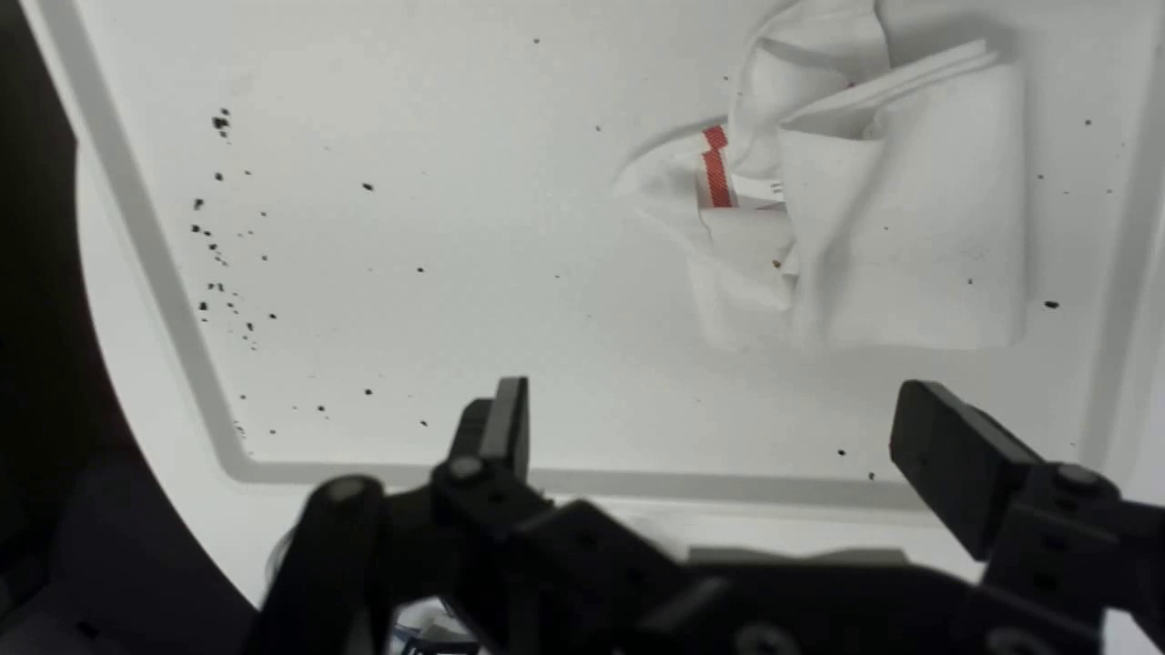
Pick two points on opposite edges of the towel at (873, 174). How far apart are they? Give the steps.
True size ≈ 21.3 cm
Edges: (619, 175), (1022, 174)
Size in the image = sqrt((1022 - 619)^2 + (175 - 174)^2) = 403 px
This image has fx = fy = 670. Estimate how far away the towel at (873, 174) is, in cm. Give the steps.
Depth = focal length * true size / size in the image = 670 * 21.3 / 403 = 35.4 cm
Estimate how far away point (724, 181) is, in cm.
38.7
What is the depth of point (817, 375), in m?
0.426
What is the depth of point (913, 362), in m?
0.409
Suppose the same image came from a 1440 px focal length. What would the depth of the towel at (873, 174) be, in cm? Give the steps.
Depth = focal length * true size / size in the image = 1440 * 21.3 / 403 = 76.1 cm
